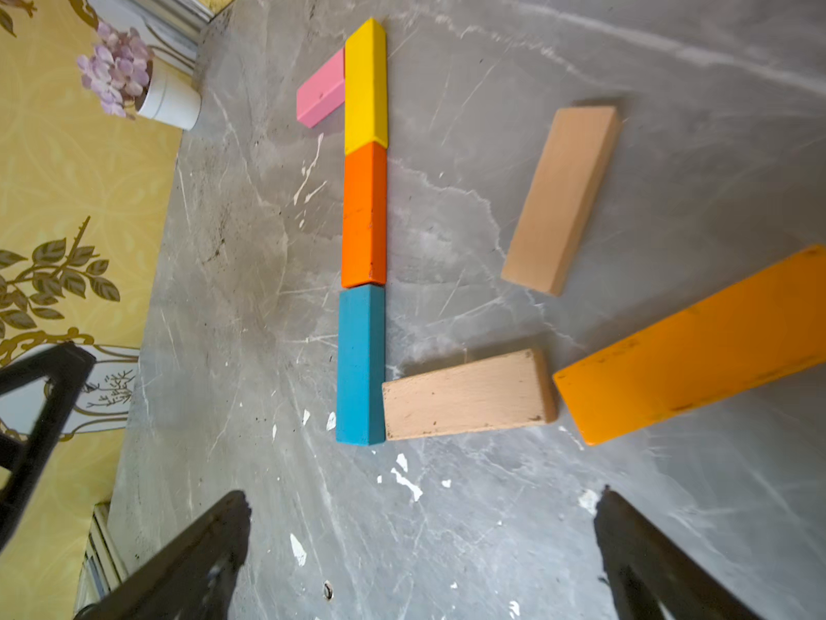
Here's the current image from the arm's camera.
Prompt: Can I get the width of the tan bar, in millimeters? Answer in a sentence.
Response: The physical width of the tan bar comes out to 28 mm.

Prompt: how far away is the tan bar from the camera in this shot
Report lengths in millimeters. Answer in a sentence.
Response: From the lens, the tan bar is about 153 mm away.

